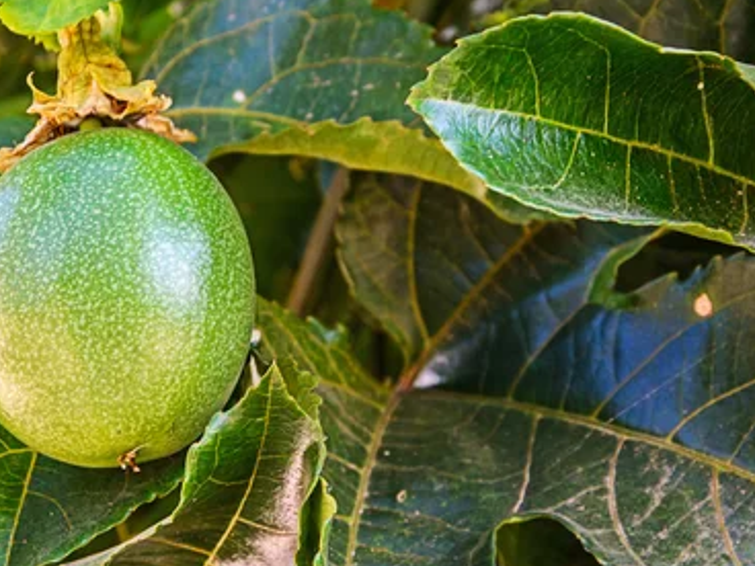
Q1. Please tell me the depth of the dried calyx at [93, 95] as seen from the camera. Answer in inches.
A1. Around 15.1 in

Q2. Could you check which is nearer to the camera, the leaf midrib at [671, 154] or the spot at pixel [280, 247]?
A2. The leaf midrib at [671, 154]

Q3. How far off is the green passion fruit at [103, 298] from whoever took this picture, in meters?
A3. Around 0.341 m

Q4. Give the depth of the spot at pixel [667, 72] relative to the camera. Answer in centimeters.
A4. Around 34.9 cm

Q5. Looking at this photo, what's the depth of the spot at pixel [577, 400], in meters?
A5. Around 0.404 m

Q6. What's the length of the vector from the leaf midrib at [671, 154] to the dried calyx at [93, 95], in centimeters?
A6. Around 11.7 cm

